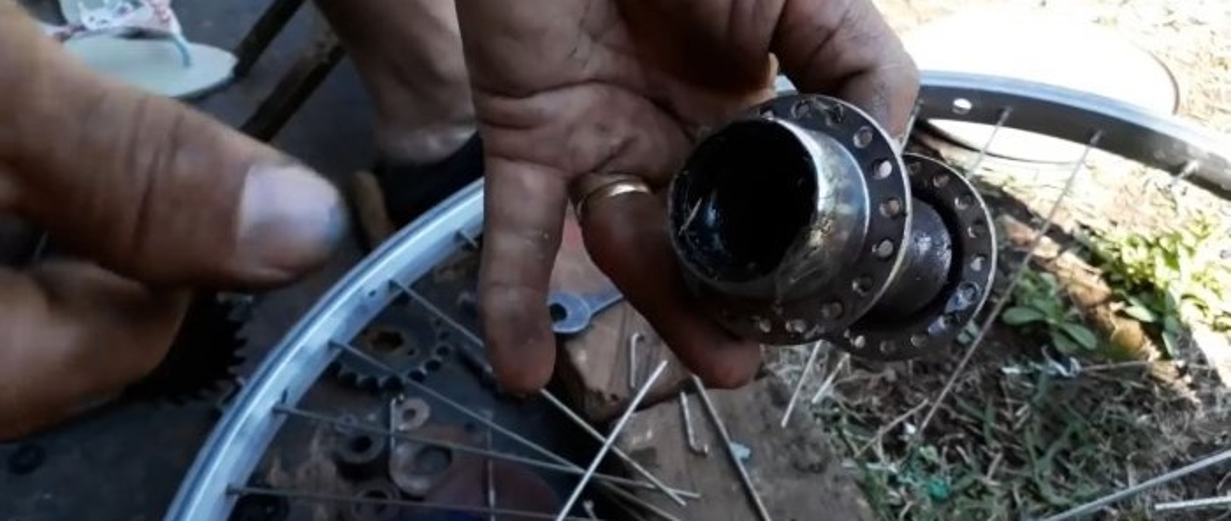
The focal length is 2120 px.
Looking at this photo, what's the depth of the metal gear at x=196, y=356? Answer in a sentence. Seen from the camera, the metal gear at x=196, y=356 lies at a depth of 0.87 m.
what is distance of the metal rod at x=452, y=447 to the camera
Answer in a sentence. The estimated depth of the metal rod at x=452, y=447 from the camera is 0.79 m.
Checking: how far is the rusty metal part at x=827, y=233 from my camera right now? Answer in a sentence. The rusty metal part at x=827, y=233 lies at roughly 0.59 m from the camera.
